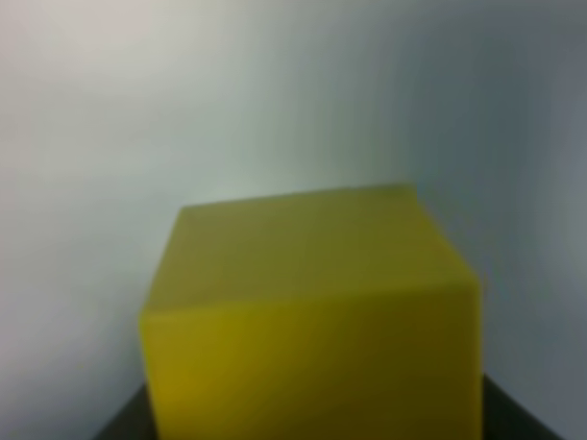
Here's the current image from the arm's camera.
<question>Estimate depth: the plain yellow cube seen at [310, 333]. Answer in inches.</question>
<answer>3.2 in</answer>
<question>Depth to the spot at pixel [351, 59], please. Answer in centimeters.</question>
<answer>10.8 cm</answer>
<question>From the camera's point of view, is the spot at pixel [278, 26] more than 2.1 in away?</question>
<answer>yes</answer>
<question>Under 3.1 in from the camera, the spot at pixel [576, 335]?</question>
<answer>no</answer>
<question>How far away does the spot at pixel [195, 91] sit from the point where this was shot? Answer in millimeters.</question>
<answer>107 mm</answer>
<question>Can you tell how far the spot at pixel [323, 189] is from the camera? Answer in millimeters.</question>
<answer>114 mm</answer>
